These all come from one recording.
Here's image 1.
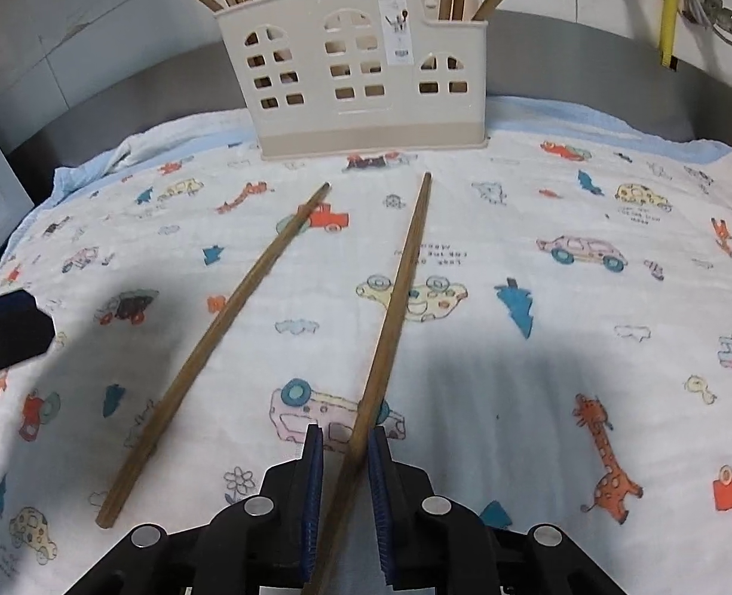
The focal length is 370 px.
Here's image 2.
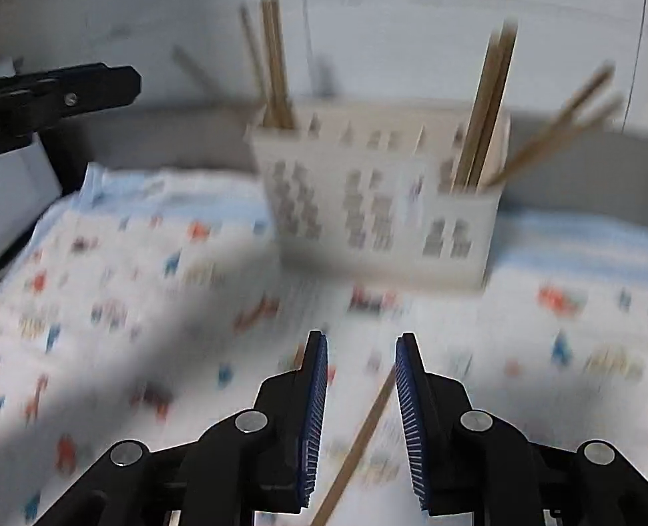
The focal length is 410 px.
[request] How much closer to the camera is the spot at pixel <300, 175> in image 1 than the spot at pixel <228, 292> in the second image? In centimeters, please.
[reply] 11.2 centimetres.
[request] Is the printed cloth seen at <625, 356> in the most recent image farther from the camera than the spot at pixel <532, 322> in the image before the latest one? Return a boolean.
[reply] True
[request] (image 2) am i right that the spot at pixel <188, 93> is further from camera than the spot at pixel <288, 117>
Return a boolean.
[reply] True
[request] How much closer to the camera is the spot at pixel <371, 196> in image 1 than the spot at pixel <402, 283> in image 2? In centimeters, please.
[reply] 11.6 centimetres.
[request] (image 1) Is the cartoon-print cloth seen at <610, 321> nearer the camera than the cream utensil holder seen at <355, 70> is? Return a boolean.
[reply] True
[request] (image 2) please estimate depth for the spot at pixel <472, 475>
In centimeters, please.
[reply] 6.8 centimetres.
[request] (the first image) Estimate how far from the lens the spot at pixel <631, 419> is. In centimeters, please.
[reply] 11.6 centimetres.
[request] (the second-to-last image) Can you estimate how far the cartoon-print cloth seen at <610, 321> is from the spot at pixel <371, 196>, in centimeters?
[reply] 15.9 centimetres.
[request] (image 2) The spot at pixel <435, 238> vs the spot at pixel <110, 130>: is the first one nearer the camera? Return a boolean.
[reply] True
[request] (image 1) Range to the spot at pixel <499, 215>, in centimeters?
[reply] 20.7 centimetres.
